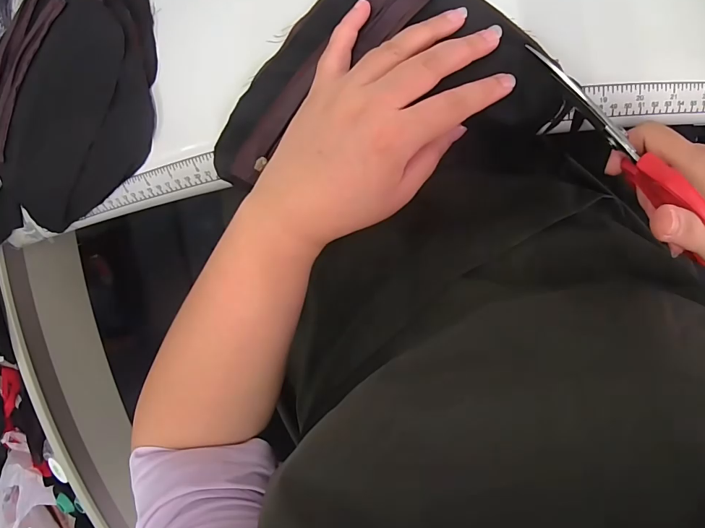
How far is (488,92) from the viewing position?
22.7cm

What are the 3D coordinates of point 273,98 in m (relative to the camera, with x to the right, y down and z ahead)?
(-0.054, -0.105, 0.269)

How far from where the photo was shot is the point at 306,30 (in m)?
0.26

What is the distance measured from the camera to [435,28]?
22.6 centimetres

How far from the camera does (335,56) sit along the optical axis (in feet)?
0.80

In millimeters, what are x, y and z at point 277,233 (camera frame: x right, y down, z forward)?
(-42, -16, 246)

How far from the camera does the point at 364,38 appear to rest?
9.65 inches

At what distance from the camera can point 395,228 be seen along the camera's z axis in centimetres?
39.6

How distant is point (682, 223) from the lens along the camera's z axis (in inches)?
6.65

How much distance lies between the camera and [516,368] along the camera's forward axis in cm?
20.4

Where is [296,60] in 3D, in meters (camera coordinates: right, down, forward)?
(-0.040, -0.127, 0.260)

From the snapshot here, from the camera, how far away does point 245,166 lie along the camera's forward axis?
29.1 centimetres
